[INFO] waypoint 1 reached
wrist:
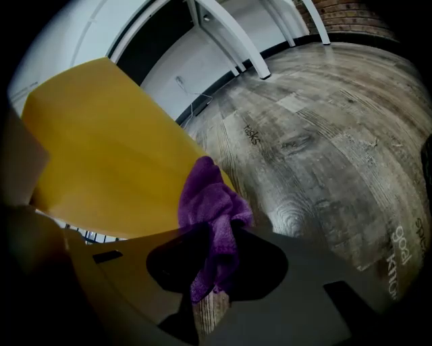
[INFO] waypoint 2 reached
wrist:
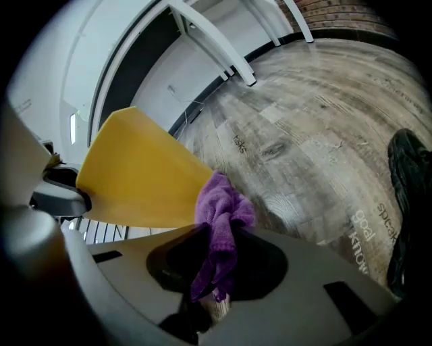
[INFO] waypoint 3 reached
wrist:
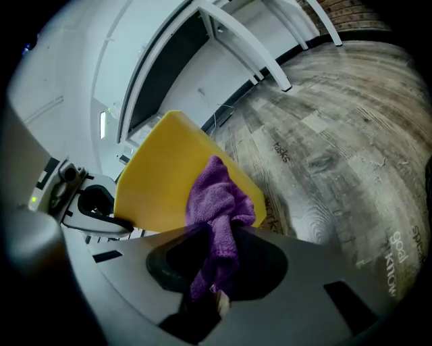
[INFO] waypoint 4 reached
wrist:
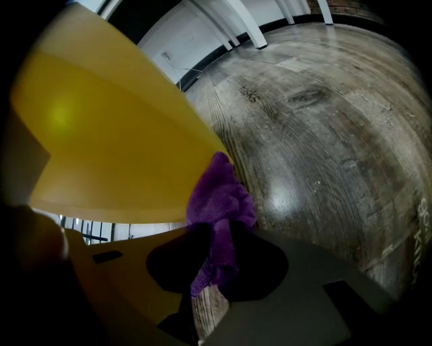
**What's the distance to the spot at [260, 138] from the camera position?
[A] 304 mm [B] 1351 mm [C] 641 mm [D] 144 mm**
D

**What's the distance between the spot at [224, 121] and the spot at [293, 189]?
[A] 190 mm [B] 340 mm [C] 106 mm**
A

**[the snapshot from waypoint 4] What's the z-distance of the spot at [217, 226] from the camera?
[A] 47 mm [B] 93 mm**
B

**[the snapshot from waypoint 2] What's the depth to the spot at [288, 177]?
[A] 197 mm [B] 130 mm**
A

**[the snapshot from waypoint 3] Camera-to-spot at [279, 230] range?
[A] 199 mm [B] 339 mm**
A

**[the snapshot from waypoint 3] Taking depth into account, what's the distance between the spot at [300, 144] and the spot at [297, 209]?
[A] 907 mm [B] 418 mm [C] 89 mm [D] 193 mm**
D

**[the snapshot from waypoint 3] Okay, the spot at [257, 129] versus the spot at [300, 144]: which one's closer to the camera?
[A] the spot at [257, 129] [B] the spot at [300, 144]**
B

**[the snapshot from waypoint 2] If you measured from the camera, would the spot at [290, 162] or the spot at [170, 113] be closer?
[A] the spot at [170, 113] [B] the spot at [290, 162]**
B

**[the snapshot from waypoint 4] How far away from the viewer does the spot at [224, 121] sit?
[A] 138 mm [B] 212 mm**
B

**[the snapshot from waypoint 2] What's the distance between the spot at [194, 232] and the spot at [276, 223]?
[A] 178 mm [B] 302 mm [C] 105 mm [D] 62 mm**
A

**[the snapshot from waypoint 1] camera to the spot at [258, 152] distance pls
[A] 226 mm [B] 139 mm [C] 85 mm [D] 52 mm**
A

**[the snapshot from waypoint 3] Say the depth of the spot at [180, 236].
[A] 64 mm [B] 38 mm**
A

